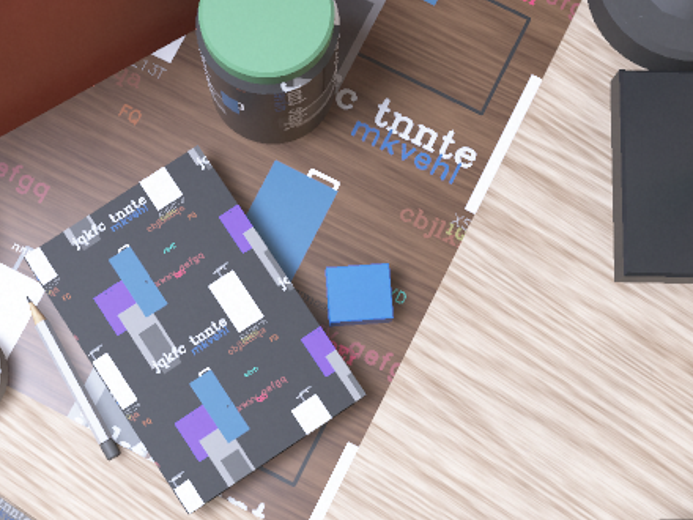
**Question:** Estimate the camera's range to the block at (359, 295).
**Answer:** 71.8 centimetres

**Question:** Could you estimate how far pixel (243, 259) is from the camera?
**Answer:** 71.8 centimetres

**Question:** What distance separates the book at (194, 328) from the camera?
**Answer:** 71.1 centimetres

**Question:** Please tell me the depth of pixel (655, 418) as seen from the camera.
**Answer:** 73.2 centimetres

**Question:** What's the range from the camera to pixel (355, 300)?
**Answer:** 71.7 centimetres

